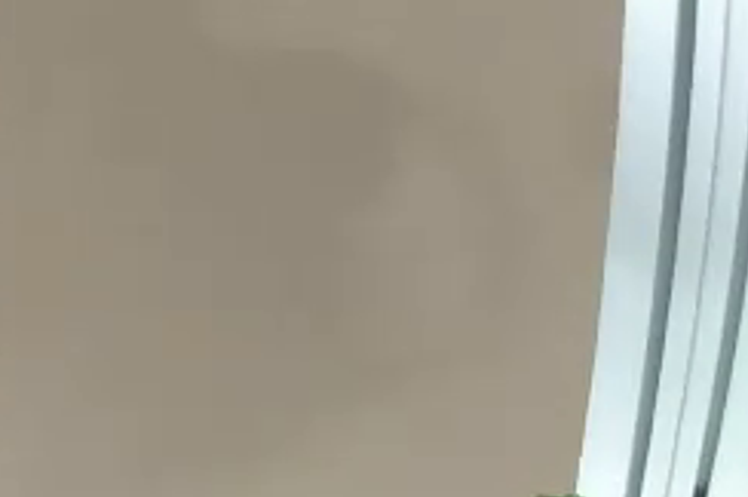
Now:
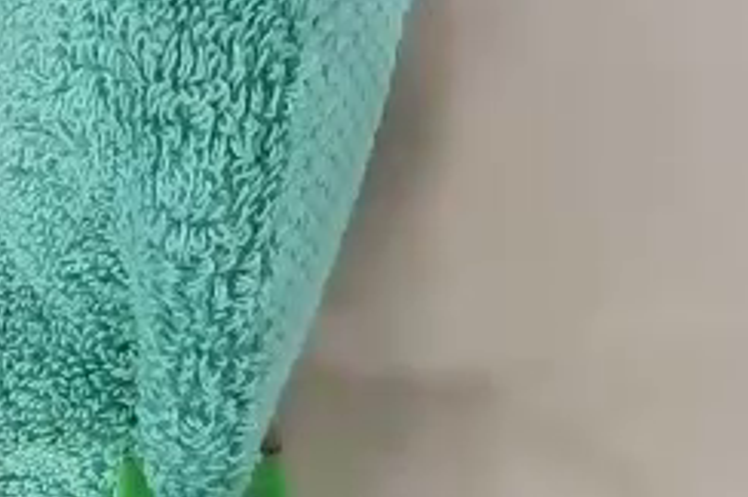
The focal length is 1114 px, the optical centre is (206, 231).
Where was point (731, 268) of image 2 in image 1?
[118, 162]
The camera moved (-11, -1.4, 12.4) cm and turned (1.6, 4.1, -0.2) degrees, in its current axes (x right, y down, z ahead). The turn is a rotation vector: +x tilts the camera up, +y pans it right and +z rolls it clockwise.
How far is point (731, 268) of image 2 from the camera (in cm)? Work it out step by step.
In image 1: (118, 162)
Lens distortion: too large to triangulate
Estimated depth ~ 13.8 cm
